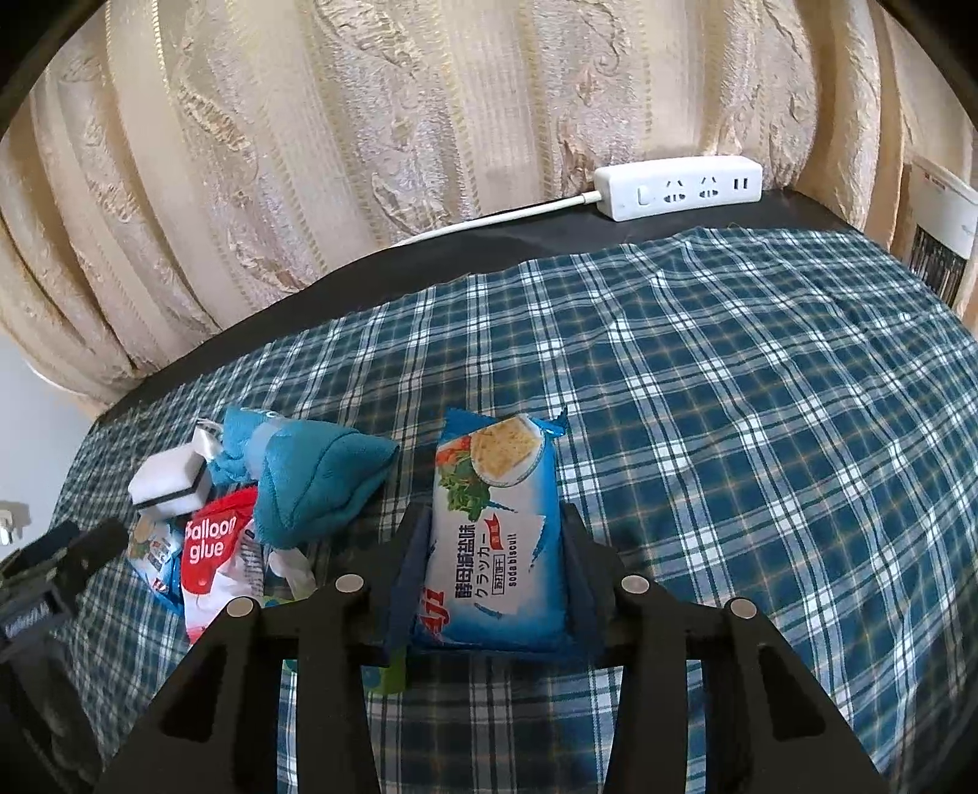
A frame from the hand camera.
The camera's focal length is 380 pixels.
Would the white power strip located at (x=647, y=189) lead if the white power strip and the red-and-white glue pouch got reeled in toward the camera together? no
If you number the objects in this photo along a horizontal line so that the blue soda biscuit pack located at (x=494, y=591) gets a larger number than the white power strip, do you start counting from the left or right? right
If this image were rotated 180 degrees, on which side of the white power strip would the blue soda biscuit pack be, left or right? right
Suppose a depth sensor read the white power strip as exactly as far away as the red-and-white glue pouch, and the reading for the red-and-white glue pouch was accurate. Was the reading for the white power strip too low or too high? too low
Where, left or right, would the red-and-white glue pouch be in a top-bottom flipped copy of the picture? left
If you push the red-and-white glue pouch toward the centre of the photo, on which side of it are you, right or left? left
